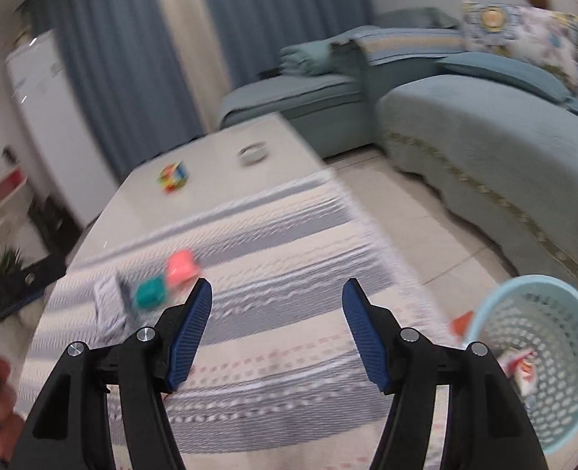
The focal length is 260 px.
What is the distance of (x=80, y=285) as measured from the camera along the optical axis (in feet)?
1.32

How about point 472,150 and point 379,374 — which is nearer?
point 379,374

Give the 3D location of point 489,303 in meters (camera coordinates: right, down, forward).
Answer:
(0.261, 0.092, 0.249)

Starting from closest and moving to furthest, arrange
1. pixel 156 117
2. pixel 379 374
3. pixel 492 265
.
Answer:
pixel 379 374
pixel 492 265
pixel 156 117

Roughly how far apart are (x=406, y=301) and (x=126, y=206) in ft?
2.47

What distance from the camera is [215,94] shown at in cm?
181.5

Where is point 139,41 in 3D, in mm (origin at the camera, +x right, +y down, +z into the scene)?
(-1186, -1529, 1334)

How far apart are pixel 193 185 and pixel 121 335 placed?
0.43 m

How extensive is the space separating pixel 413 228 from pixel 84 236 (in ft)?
7.03

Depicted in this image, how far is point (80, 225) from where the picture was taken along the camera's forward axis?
1.57 m

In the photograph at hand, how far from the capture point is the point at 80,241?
1517mm

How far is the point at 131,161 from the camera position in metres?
1.89

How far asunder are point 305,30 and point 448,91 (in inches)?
63.06

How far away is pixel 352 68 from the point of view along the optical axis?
3.457 feet

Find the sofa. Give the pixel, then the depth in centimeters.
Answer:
[488, 131], 48.4 centimeters

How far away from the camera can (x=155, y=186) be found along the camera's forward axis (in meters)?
0.70

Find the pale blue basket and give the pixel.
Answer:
[571,368]

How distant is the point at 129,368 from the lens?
0.178 ft

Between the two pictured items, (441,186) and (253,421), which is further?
(441,186)
